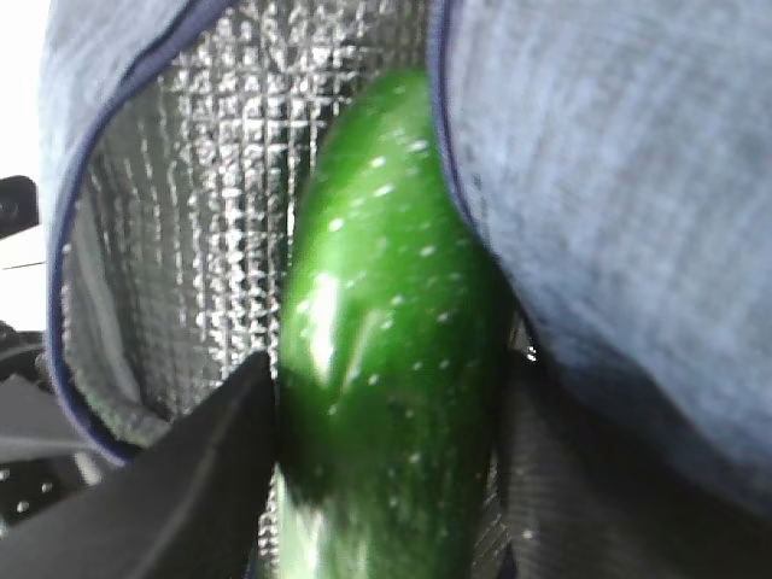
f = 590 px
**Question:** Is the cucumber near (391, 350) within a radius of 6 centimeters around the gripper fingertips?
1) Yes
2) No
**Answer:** 1)

